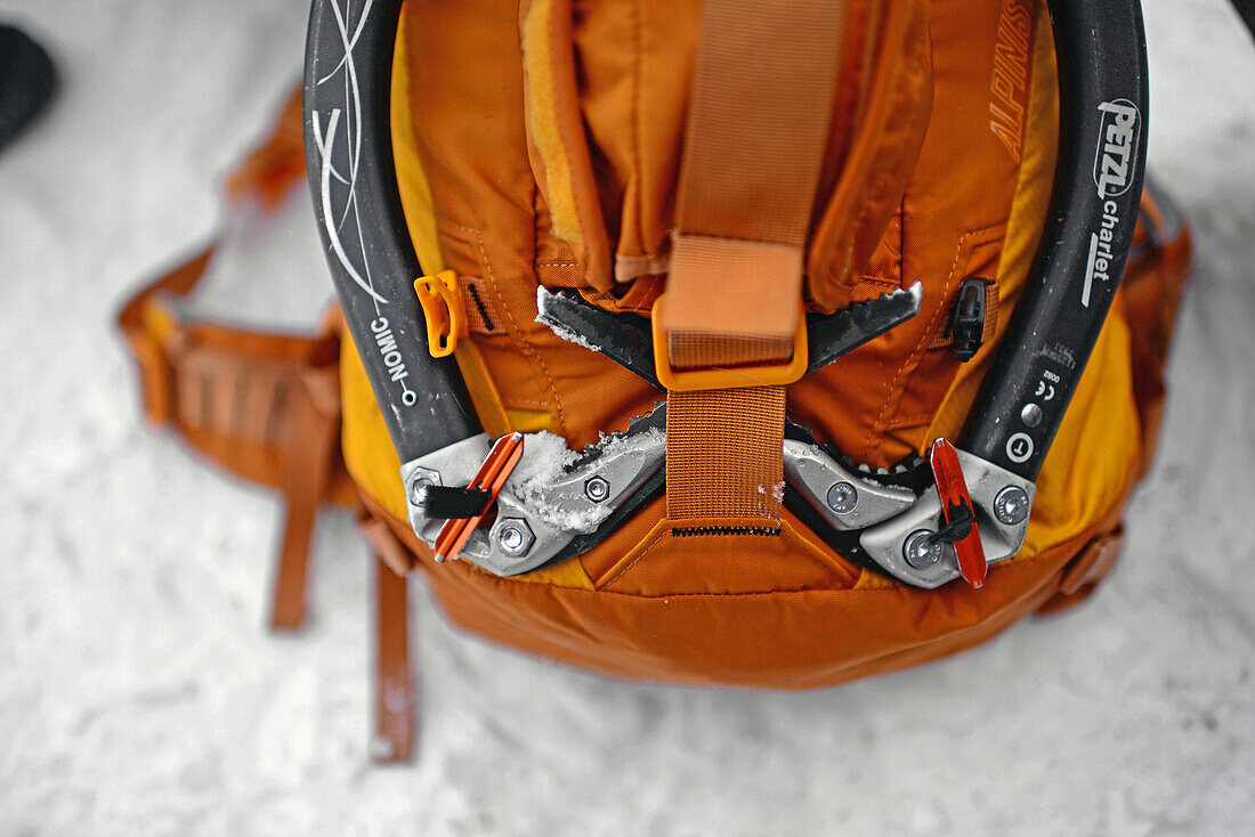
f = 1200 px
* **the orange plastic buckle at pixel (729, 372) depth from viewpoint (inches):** 16.0
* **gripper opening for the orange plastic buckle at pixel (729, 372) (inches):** 2.0
